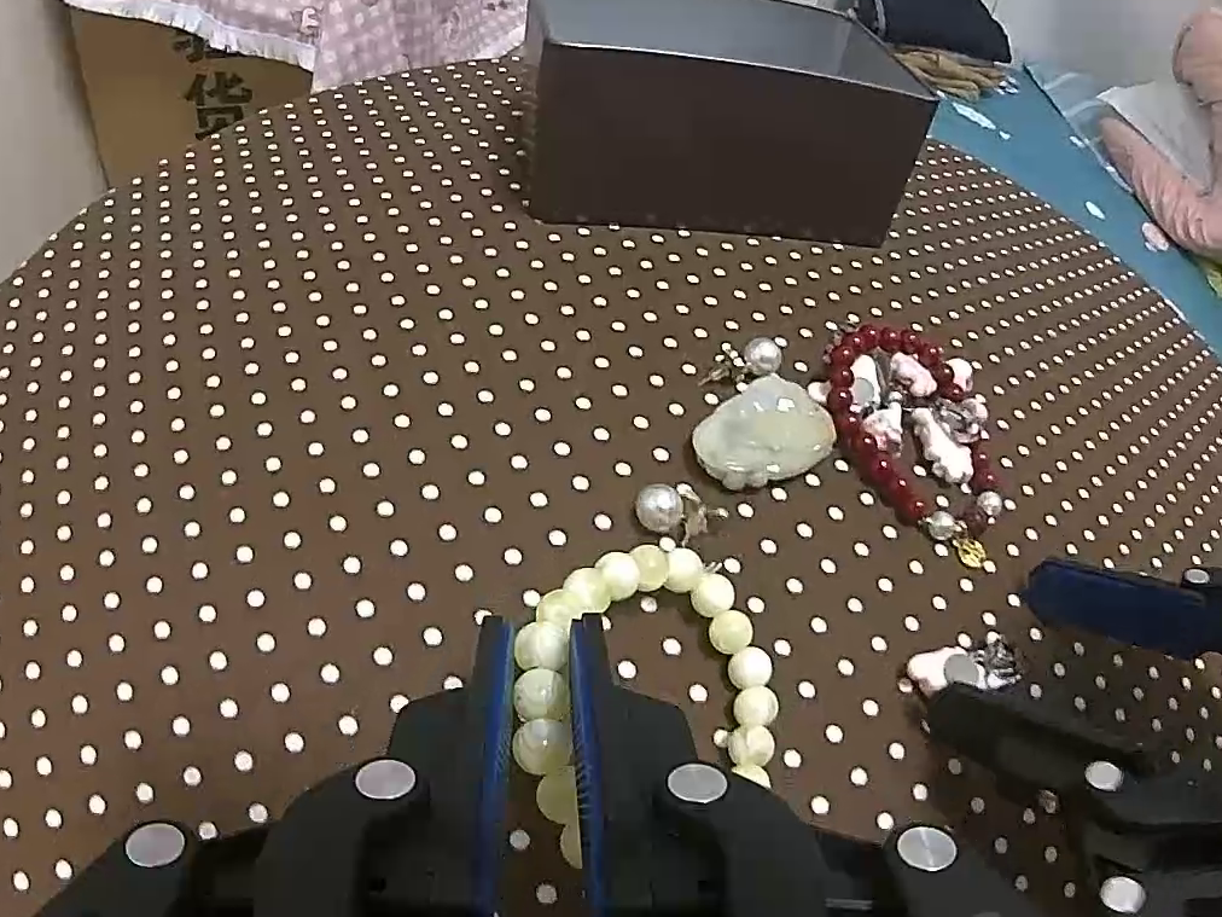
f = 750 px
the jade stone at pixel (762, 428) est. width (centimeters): 2.7
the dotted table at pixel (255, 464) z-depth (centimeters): 18.2
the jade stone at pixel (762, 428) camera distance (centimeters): 19.2
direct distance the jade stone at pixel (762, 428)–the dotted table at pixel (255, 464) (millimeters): 133
